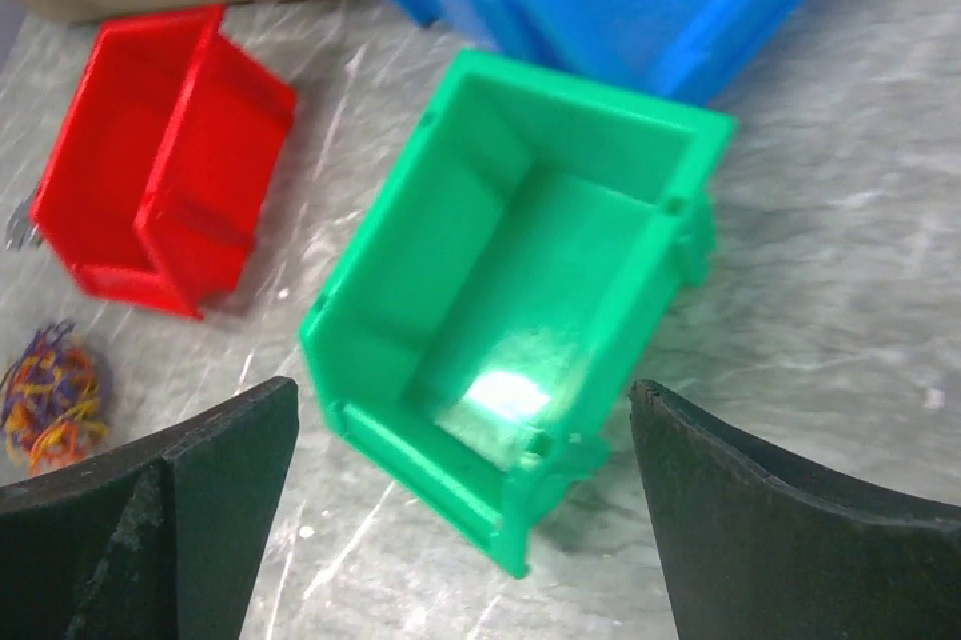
After spinning the image a half circle, would the red bin at x=144, y=214 lie left or right of centre? right
To drag the red bin at x=144, y=214 away from the centre of the photo, which way should it be pulled, right or left? left
